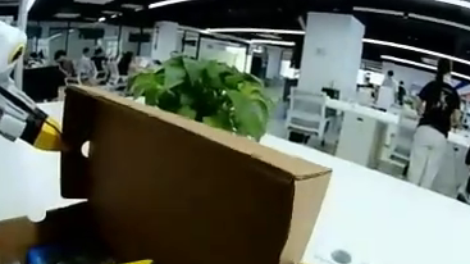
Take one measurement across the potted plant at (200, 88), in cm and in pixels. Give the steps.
Physical size ≈ 32.3 cm
Edges: (149, 71), (269, 112)
Apparent size = √((269 - 149)² + (112 - 71)²) = 127 px
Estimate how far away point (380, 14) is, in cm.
437.9
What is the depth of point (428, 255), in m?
0.396
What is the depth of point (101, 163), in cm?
27.2
